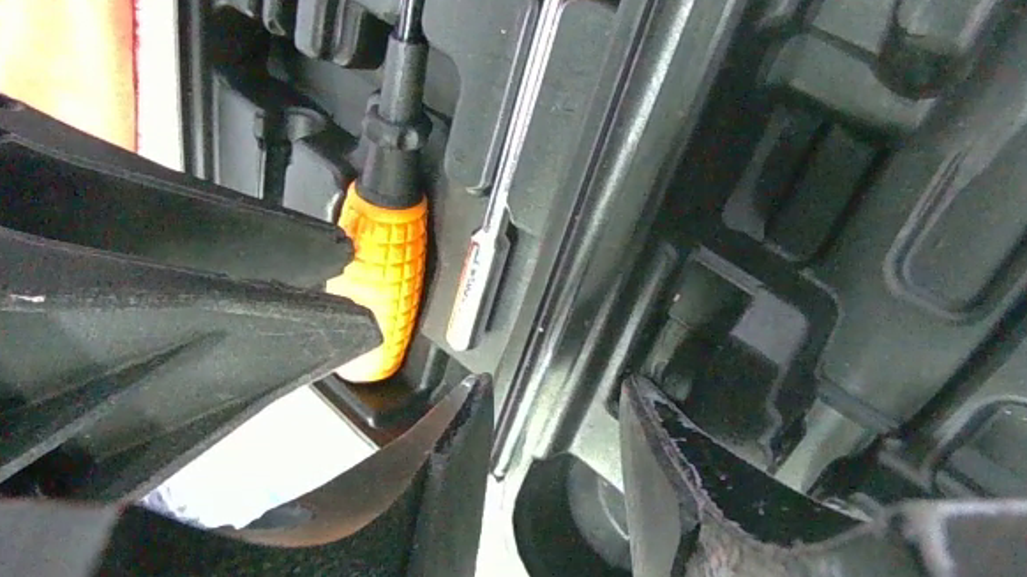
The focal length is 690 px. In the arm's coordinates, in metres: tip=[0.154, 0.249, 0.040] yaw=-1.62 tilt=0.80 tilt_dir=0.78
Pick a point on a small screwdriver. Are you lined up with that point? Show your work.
Small screwdriver: at (487, 251)
Going straight down, the gripper lands at: (561, 385)
Error right in the image ≈ -0.028 m
Error up in the image ≈ 0.023 m
Image right, in the arm's axes = (cos(yaw), sin(yaw)) = (cos(-1.62), sin(-1.62)) = (-0.049, -0.999)
Image up, in the arm's axes = (-sin(yaw), cos(yaw)) = (0.999, -0.049)
Move = error right × image right + error up × image up = -0.028 × (-0.049, -0.999) + 0.023 × (0.999, -0.049) = (0.024, 0.027) m
New position = tip + move = (0.154, 0.249) + (0.024, 0.027) = (0.178, 0.276) m
Distance to move = √(0.024² + 0.027²) = 0.036 m
Lined up (within 0.02 m)? 0.036 ≥ 0.02, so no
